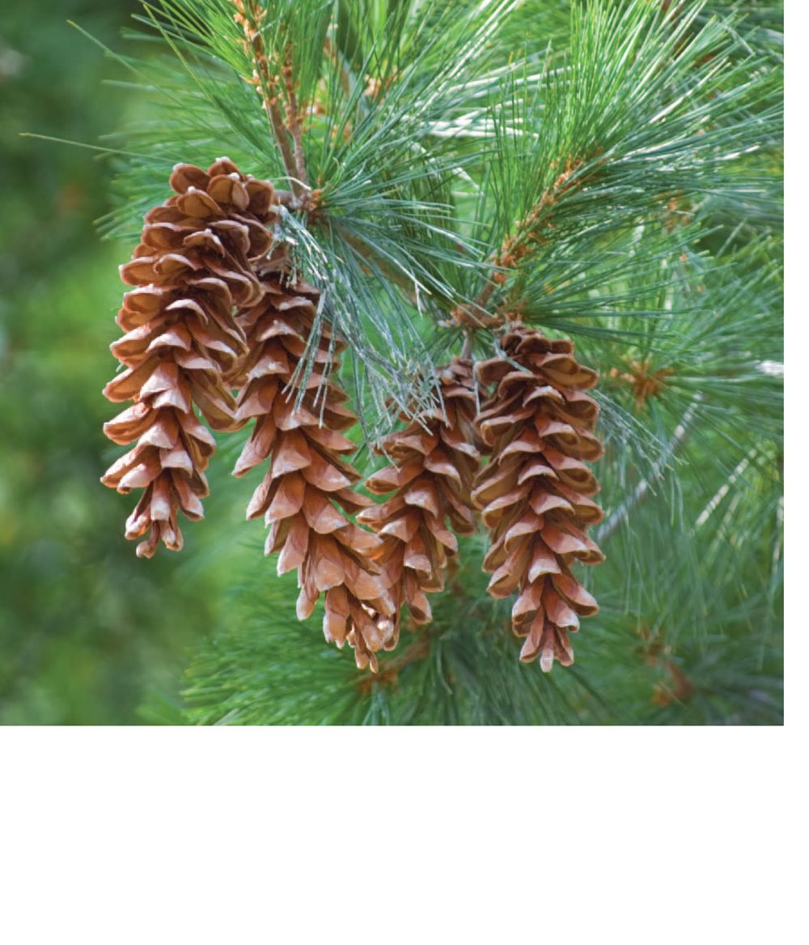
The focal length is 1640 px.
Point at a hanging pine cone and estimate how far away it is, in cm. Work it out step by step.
Position in the image: (310, 465)
Endpoints: (264, 265), (358, 666)
Apparent size = sqrt((358 - 264)^2 + (666 - 265)^2) = 412 px
Actual size: about 14.5 cm
Depth = focal length * actual size / apparent size = 1640 * 14.5 / 412 = 57.7 cm
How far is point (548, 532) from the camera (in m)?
0.599
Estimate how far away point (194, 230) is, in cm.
57.1
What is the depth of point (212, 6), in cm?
61.8
